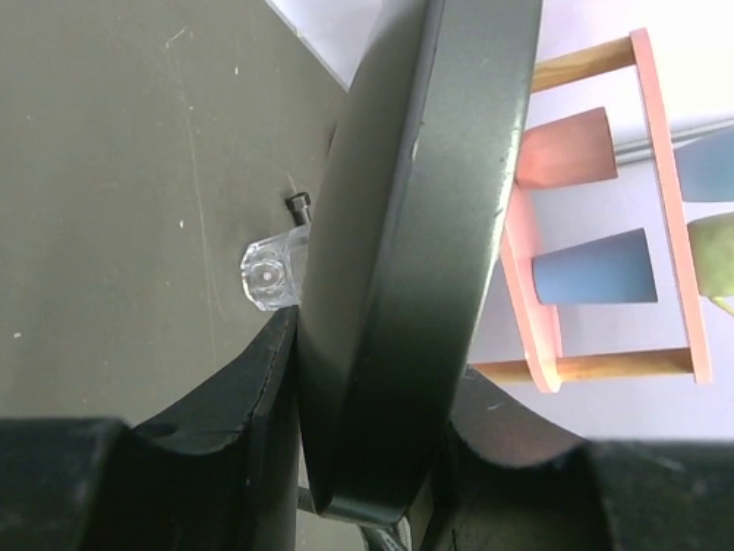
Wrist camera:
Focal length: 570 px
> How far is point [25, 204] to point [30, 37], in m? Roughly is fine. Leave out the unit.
0.11
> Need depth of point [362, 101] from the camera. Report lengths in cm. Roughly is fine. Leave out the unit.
10
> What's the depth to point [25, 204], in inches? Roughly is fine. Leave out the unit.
13
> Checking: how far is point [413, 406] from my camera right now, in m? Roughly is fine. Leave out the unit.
0.08
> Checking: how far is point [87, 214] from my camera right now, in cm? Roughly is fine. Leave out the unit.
38
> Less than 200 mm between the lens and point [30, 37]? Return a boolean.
False
